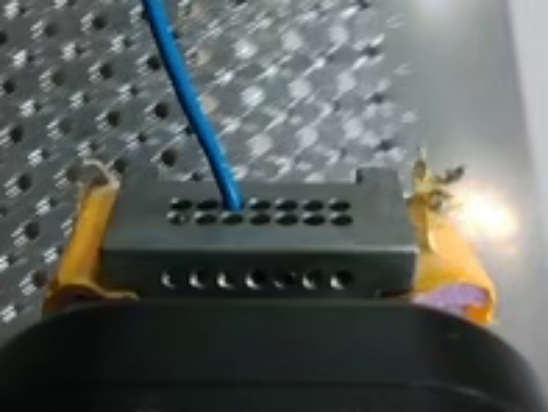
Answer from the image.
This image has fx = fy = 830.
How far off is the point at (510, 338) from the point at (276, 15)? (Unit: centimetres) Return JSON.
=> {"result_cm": 17}
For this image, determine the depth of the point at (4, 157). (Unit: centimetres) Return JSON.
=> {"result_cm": 34}
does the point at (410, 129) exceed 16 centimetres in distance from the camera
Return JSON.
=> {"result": true}
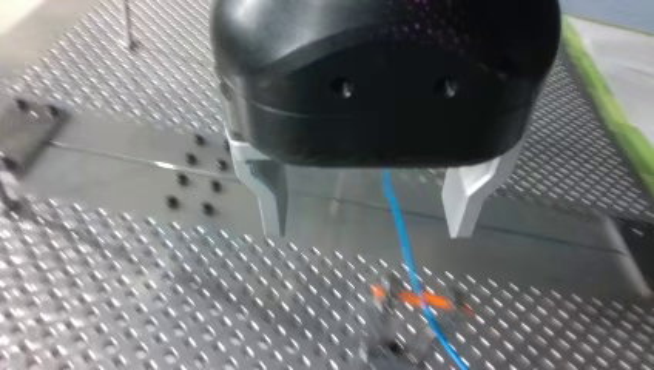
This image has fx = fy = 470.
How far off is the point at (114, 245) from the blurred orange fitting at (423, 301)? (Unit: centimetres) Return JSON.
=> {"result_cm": 25}
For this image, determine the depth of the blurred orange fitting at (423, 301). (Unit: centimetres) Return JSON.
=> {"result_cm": 39}
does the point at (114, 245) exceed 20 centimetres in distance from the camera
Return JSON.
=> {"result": true}
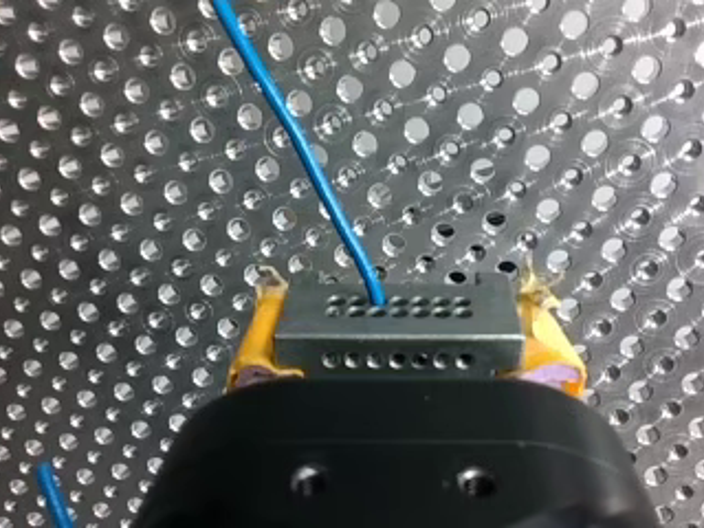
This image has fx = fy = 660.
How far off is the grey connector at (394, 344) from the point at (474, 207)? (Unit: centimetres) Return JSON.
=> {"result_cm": 14}
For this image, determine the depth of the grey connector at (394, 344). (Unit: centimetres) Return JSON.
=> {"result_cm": 11}
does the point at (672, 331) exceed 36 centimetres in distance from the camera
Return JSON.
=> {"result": false}
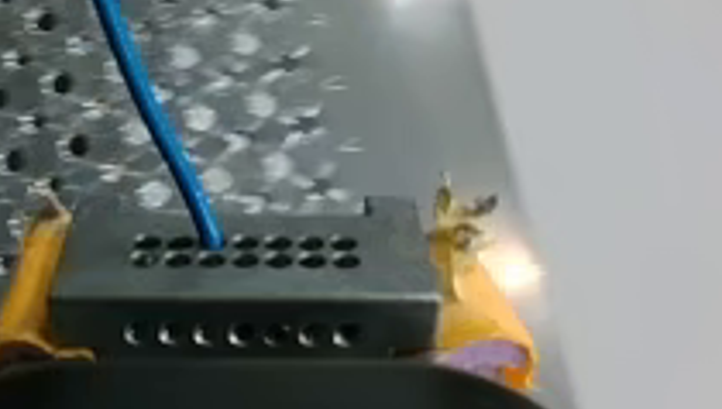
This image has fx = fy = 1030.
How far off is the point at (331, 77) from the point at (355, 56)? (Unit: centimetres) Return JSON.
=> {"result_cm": 1}
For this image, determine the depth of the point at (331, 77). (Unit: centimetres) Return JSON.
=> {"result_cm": 33}
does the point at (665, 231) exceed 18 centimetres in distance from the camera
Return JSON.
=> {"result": true}
